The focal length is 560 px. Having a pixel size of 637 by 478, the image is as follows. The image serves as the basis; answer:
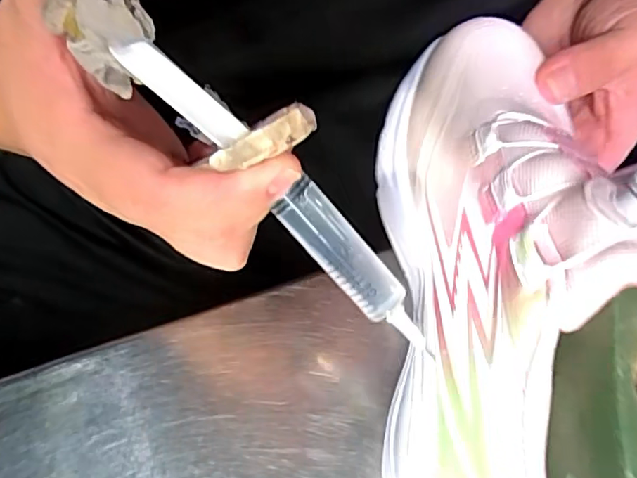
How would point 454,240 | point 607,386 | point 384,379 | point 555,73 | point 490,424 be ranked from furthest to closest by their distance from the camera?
point 555,73
point 384,379
point 454,240
point 490,424
point 607,386

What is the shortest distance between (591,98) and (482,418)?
213mm

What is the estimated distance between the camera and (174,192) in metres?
0.165

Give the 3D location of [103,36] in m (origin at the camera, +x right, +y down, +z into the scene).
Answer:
(-0.060, -0.057, 0.164)

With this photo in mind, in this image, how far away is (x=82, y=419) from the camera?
0.251 m

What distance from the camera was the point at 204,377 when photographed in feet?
0.857

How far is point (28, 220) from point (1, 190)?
0.038 meters

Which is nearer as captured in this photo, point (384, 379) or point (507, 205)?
point (507, 205)

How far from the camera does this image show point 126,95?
7.14 inches

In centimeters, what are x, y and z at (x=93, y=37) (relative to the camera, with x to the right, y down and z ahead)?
(-6.4, -5.7, 16.5)

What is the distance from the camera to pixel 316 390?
25.9cm

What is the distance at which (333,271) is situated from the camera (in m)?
0.188

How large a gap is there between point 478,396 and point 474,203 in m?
0.067

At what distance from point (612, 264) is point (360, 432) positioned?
14.5cm

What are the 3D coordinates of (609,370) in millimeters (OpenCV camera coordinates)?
(78, 35, 145)

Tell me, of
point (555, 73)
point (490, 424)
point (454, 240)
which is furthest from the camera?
point (555, 73)

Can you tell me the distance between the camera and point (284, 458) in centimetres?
24.6

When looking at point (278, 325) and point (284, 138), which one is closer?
point (284, 138)

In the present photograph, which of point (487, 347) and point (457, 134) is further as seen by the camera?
point (457, 134)

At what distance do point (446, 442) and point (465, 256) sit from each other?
0.065m

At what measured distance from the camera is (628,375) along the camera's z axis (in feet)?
0.464

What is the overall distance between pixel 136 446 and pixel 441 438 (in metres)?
0.138

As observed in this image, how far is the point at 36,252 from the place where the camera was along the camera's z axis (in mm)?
456
